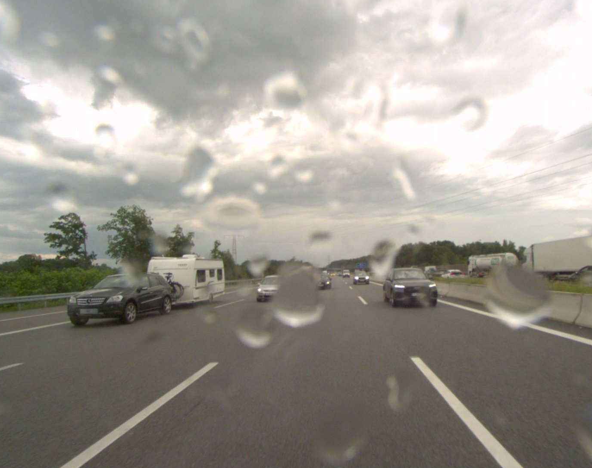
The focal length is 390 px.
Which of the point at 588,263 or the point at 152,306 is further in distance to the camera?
the point at 588,263

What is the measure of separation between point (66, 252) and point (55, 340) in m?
50.1

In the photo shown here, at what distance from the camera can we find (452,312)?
14136mm

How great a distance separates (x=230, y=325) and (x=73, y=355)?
16.0 ft

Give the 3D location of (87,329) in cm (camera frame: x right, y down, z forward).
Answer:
(-675, 322, 1344)

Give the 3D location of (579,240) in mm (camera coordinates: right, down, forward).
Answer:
(23465, 561, 30126)

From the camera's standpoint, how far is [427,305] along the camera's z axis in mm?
16958

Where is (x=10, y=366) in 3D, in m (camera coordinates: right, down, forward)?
(-5.59, 2.67, 8.19)

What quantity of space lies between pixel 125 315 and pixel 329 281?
23948 mm

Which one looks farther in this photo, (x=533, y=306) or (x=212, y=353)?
(x=533, y=306)

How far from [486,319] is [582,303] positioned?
294cm

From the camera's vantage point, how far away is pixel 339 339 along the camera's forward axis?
9.37 m

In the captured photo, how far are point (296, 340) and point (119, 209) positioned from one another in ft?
212

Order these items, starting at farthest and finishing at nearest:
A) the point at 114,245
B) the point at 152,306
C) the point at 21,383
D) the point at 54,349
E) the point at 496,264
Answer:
the point at 114,245
the point at 496,264
the point at 152,306
the point at 54,349
the point at 21,383

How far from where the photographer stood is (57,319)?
56.0 ft

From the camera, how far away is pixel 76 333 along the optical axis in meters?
12.7

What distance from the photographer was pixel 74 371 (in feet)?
24.1

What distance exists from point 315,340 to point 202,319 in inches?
272

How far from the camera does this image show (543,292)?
11583mm

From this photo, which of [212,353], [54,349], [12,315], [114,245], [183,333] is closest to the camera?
[212,353]

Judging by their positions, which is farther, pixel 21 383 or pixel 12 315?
pixel 12 315

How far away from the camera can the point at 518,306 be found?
12.6 m

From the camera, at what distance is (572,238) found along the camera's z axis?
3101cm
